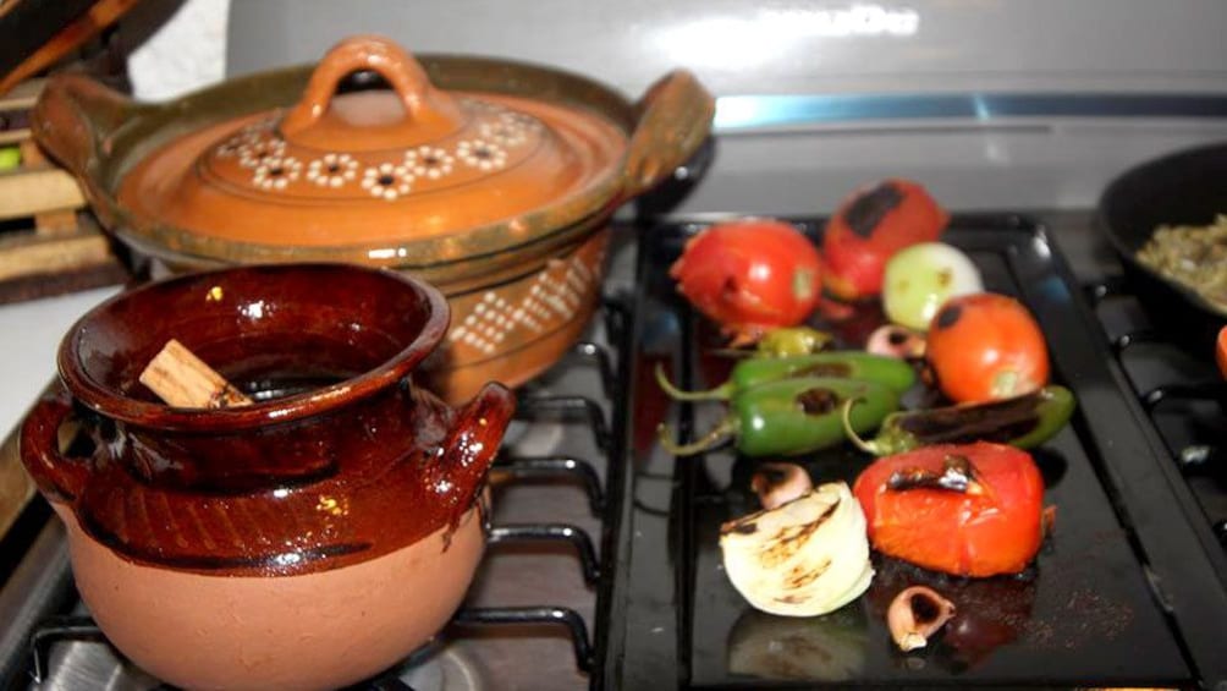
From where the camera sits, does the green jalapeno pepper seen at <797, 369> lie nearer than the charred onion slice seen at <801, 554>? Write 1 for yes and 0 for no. 0
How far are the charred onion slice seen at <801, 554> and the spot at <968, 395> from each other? About 16.2cm
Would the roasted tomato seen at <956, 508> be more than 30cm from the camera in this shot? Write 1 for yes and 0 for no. 1
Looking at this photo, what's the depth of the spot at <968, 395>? About 90.2cm
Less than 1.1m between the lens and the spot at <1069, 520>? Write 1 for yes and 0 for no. 1
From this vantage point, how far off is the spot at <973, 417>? About 87.0cm
